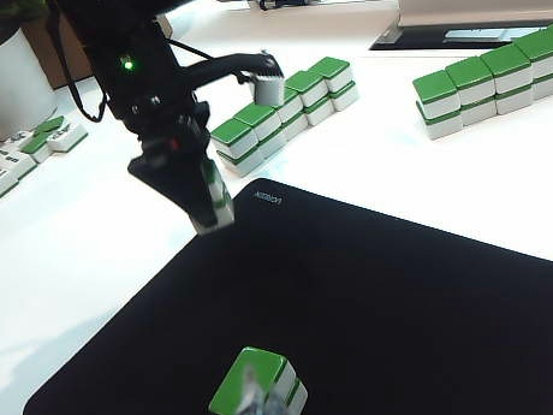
The actual distance between the spot at (x=309, y=87) and the spot at (x=435, y=325) is close to 31 centimeters.
When the spot at (x=180, y=154) and the spot at (x=309, y=87) are compared by distance to the camera, the closer is the spot at (x=180, y=154).
In the comparison between the spot at (x=188, y=18) and the spot at (x=420, y=302), the closer to the camera is the spot at (x=420, y=302).
From the lens, the spot at (x=435, y=325) is about 36 centimeters away.
